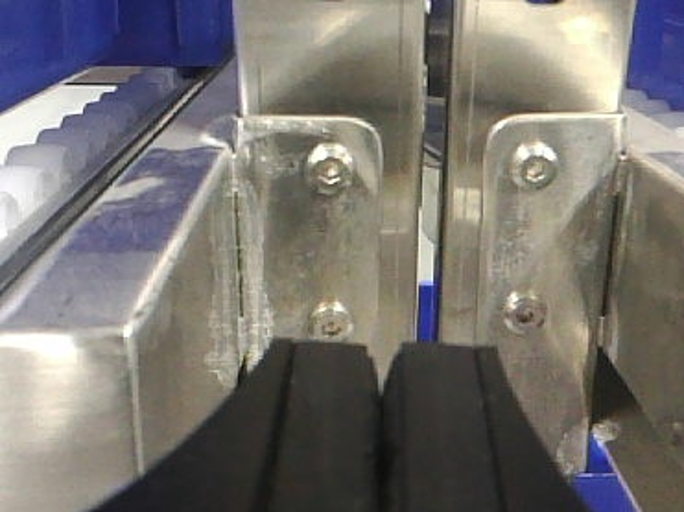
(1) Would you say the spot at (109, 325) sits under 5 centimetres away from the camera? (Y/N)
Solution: N
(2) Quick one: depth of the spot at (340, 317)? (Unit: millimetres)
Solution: 249 millimetres, roughly.
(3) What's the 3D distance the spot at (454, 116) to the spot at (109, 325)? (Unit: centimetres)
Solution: 14.9 centimetres
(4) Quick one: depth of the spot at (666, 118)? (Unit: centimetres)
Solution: Its depth is about 46.6 centimetres.
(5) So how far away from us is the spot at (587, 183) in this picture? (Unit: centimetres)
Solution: 24.0 centimetres, roughly.
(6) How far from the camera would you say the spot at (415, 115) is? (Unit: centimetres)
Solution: Its depth is about 23.5 centimetres.
